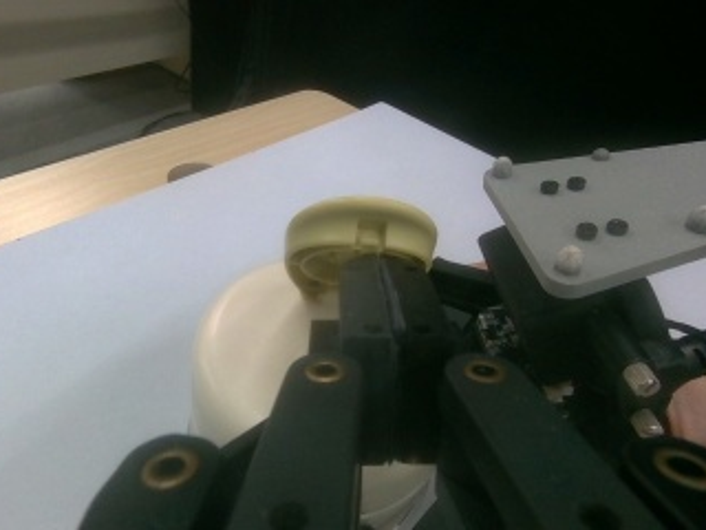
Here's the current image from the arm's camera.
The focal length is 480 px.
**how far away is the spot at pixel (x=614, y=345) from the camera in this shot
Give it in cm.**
About 9.7cm.

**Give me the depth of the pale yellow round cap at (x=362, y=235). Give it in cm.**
The pale yellow round cap at (x=362, y=235) sits about 9.8cm away.

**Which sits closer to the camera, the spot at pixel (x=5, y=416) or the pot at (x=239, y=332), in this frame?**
the pot at (x=239, y=332)

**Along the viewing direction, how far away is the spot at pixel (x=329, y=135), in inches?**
It's roughly 18.6in from the lens.

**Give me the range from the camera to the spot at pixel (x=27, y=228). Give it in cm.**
I'd say 32.8cm.

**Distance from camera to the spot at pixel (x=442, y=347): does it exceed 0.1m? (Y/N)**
N

